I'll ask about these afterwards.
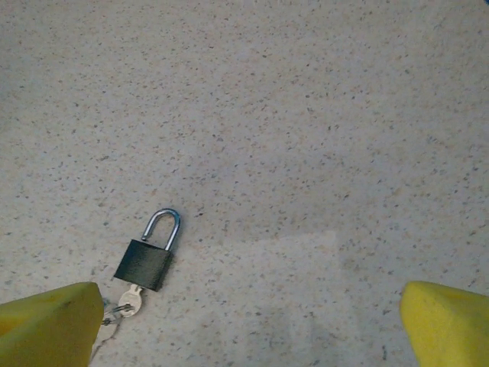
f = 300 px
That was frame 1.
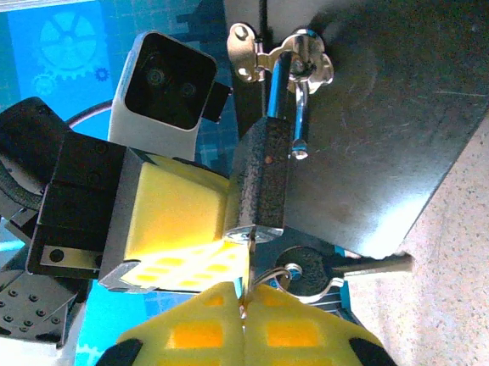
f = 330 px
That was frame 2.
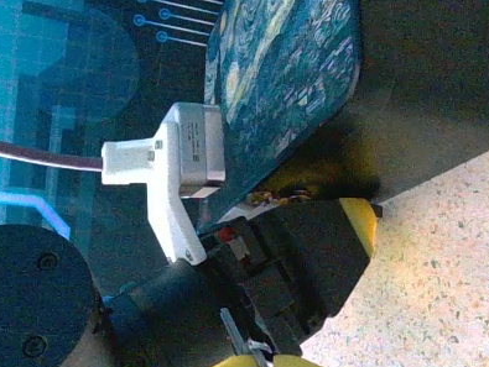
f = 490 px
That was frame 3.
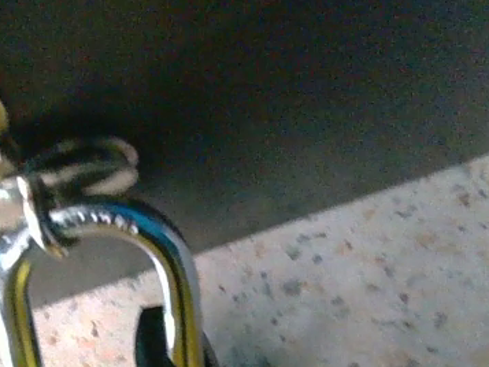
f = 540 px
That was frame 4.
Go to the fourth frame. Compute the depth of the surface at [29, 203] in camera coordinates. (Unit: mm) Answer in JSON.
{"value_mm": 59}
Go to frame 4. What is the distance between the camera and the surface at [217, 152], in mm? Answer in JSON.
{"value_mm": 73}
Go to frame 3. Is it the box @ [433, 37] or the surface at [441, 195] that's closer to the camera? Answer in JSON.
{"value": "box @ [433, 37]"}
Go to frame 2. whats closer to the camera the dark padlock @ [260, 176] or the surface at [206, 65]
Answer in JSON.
{"value": "dark padlock @ [260, 176]"}
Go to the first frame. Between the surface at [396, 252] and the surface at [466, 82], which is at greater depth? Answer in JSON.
{"value": "surface at [466, 82]"}
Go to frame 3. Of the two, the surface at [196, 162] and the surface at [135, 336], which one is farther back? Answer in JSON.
{"value": "surface at [196, 162]"}
